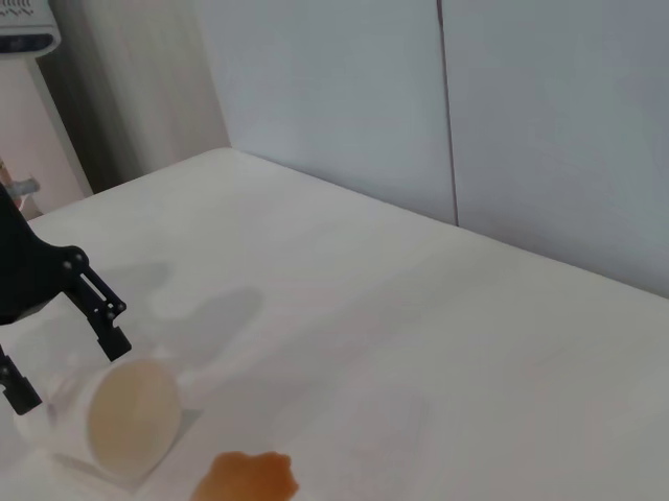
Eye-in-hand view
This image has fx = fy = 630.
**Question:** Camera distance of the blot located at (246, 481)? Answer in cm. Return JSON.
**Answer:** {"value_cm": 36.9}

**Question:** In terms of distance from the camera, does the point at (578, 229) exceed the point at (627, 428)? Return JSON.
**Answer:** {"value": true}

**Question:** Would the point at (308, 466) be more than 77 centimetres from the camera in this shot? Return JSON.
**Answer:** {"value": false}

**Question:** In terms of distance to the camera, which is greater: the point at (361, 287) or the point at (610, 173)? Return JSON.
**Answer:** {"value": "point at (361, 287)"}

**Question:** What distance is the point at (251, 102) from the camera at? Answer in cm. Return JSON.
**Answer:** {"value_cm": 80.1}

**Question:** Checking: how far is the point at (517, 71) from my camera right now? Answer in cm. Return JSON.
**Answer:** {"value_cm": 48.0}

